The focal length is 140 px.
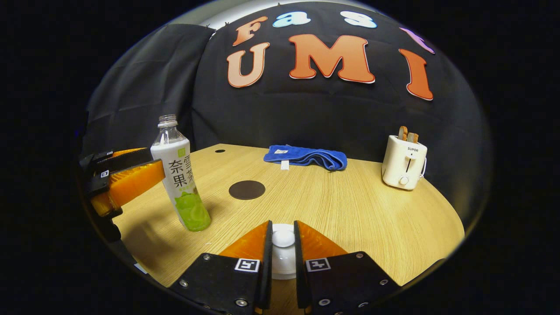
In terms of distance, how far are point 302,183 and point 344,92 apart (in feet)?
1.39

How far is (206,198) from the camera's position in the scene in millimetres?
291

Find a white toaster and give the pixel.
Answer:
[404, 162]

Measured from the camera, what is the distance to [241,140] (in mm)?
754

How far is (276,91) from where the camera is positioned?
558mm

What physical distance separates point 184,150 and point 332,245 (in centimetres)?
20.4

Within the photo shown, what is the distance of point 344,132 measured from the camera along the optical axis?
519 millimetres

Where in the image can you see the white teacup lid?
(283, 238)

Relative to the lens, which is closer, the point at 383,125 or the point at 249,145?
the point at 383,125

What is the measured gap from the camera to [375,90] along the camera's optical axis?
1.244ft

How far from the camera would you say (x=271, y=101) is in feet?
1.94

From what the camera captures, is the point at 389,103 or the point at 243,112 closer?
the point at 389,103

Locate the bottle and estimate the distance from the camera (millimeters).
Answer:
(180, 175), 150 millimeters

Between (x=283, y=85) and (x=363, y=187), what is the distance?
54.7 centimetres

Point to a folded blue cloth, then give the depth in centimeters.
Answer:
(306, 156), 51.8 centimeters

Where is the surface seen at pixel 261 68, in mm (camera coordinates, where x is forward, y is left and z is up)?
(535, 95, 504)

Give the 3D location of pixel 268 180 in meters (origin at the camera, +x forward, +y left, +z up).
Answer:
(0.394, 0.036, -0.063)

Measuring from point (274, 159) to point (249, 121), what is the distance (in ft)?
0.97

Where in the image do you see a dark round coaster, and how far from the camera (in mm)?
(246, 190), 337 mm

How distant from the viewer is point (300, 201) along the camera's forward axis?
0.29 metres

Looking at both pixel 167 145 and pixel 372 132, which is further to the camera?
pixel 372 132

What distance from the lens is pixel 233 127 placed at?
740 millimetres
